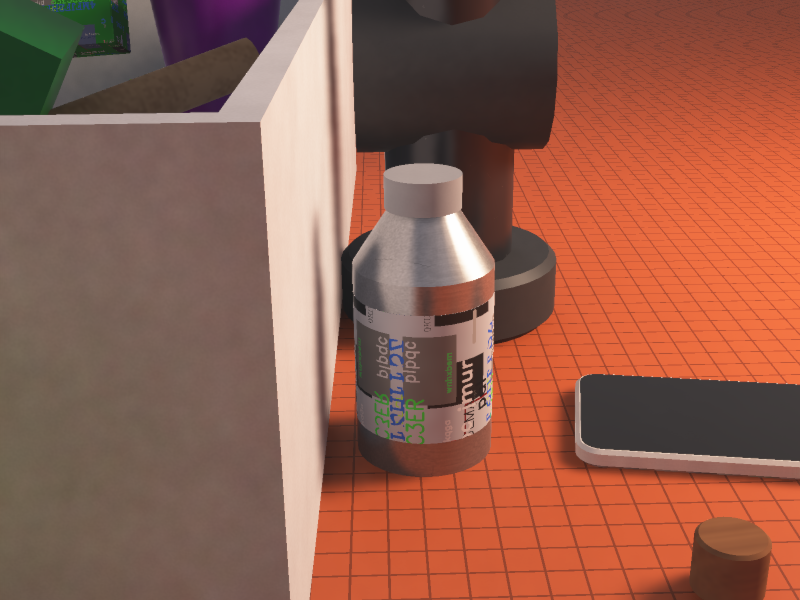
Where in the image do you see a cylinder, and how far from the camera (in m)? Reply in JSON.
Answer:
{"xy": [730, 560], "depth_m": 0.334}

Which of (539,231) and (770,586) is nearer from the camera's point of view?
(770,586)

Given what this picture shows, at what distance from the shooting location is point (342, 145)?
629mm

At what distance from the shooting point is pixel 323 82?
0.463 meters

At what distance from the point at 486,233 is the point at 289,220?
24.7 cm

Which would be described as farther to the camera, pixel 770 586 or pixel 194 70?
pixel 194 70

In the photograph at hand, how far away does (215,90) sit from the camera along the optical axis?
557 mm

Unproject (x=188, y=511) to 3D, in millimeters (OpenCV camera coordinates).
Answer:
(-55, 55, 278)

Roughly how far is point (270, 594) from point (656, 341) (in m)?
0.306

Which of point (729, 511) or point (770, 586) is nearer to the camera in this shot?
point (770, 586)

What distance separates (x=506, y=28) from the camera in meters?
0.491

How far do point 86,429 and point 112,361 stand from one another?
0.068 feet

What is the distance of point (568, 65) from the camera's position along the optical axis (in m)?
1.313

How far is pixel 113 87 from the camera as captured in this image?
53.7 centimetres

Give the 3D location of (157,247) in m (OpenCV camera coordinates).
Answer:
(-0.057, -0.012, 0.251)

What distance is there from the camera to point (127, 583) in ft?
0.938

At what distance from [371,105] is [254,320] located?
0.261 metres

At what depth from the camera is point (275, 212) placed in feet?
0.877
